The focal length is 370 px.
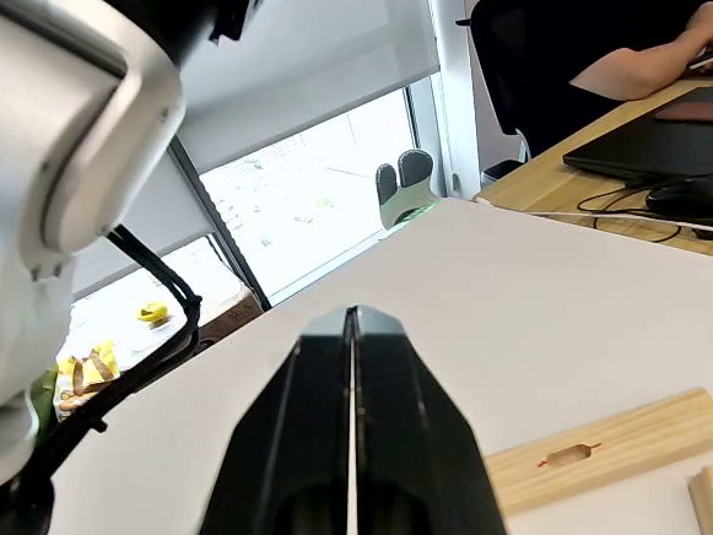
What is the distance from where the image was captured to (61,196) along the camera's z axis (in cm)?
9.6

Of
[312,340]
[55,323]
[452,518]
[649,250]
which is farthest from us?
[649,250]

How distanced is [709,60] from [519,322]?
2.813 feet

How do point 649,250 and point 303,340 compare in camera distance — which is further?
point 649,250

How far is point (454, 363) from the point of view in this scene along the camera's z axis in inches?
14.35

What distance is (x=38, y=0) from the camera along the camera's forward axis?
9.2 cm

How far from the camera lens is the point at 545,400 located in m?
0.306

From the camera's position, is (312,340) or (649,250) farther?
(649,250)

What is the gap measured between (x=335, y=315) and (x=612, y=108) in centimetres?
100.4

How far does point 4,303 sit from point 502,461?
0.292m

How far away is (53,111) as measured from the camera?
8.9cm

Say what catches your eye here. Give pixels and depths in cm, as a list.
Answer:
- slotted leg (599, 450): 24.7 cm

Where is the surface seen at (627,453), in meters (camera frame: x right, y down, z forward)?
(0.180, 0.123, 0.241)

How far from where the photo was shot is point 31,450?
0.121 m

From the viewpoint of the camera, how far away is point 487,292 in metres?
0.436

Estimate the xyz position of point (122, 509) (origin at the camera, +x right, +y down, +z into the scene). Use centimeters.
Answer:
(-21.9, 22.7, 33.1)

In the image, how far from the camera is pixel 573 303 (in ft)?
1.260

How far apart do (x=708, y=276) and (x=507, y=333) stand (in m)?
0.196
